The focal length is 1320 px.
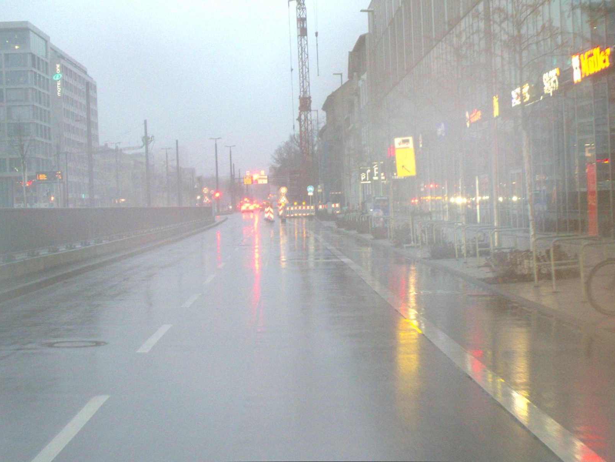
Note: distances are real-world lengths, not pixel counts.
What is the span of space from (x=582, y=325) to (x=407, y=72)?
2893cm

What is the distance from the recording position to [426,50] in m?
42.1

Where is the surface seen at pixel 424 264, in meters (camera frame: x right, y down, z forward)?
(3.80, 1.08, 42.51)

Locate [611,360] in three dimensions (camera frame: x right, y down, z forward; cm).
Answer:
(318, 135, 1372)

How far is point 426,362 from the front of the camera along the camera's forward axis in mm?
42481

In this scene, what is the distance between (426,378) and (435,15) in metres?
11.5

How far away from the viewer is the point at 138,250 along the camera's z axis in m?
42.5

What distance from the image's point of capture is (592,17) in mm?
13901

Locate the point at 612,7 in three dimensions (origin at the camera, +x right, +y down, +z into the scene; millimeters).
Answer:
(3197, -2325, 13767)

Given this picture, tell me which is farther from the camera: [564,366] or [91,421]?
[564,366]

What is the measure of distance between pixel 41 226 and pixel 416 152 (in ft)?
58.3

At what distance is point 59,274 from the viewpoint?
2770cm

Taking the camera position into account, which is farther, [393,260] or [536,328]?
[393,260]

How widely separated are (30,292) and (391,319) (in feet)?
69.6

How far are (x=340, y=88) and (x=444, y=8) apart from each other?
418 centimetres

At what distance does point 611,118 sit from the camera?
13906mm

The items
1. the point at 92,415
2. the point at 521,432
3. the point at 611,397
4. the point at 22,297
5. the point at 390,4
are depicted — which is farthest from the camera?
the point at 390,4

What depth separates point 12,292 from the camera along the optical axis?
73.1 feet

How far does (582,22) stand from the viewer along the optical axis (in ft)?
45.5

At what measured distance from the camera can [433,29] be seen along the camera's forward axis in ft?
138

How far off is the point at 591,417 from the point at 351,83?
29266 mm

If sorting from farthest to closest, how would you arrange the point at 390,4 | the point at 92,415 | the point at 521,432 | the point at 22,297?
the point at 390,4 > the point at 22,297 > the point at 92,415 > the point at 521,432

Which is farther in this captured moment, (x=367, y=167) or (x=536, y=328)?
(x=367, y=167)
